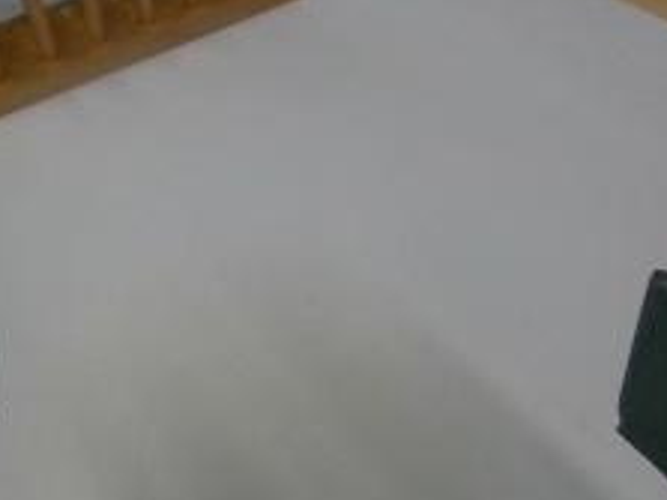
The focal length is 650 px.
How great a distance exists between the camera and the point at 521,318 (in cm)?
26.1

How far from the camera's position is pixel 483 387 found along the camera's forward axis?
0.240m

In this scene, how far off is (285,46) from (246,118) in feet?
0.228

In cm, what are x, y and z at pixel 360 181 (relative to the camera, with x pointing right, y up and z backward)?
(1.1, 3.2, -30.7)

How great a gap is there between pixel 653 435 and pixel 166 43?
345mm

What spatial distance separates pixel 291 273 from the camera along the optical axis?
26.9 cm

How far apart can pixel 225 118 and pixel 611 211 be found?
0.608ft

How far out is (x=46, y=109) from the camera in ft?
1.096

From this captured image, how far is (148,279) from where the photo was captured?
0.263 metres

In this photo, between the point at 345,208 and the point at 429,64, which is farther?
the point at 429,64

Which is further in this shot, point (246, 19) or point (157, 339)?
point (246, 19)

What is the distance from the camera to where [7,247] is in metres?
0.271

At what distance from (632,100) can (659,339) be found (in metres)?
0.301

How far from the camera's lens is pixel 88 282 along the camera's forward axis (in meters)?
0.260

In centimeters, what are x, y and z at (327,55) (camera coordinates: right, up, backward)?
(-0.5, 11.0, -37.4)

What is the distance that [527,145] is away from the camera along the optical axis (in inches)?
12.93

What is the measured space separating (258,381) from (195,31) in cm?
23.4

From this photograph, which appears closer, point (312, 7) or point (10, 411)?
point (10, 411)

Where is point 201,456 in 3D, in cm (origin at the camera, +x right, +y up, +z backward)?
(-4.5, -7.0, -21.6)

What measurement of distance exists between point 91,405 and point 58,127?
0.547 ft

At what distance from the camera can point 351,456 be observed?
220mm

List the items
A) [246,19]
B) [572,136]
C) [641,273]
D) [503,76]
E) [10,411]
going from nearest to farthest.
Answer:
[10,411], [641,273], [572,136], [503,76], [246,19]

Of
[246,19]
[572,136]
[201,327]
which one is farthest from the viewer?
[246,19]
